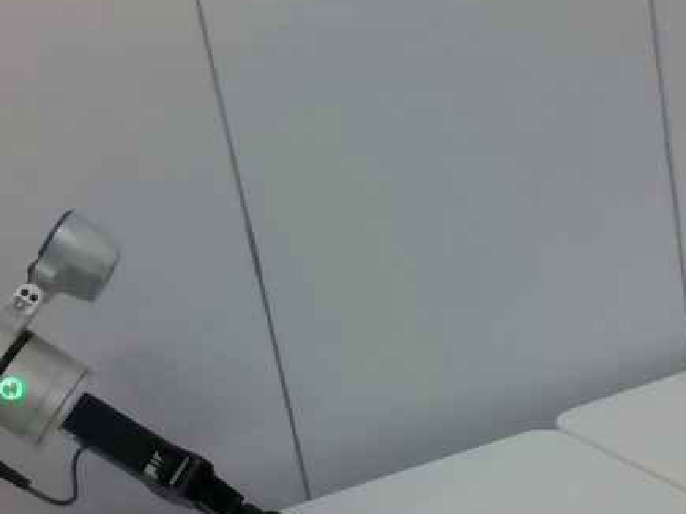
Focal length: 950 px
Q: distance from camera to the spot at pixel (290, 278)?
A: ~83.2 cm.
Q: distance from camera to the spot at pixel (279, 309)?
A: ~83.4 cm.
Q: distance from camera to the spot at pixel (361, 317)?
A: ~85.3 cm.
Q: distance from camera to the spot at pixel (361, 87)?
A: ~82.0 cm.
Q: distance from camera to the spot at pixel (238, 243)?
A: ~81.5 cm.
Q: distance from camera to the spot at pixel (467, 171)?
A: ~85.6 cm.
